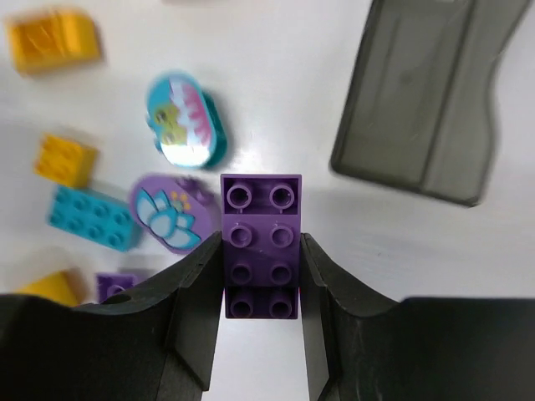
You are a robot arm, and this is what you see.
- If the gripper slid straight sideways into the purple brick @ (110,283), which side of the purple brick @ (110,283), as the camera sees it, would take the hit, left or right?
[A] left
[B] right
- [B] right
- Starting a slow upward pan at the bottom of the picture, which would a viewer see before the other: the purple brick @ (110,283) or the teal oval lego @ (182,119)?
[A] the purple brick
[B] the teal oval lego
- [A] the purple brick
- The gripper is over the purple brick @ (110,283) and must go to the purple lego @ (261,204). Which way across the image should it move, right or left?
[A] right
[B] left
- [A] right
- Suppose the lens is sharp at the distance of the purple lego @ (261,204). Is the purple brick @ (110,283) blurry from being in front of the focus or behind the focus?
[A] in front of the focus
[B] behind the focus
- [B] behind the focus
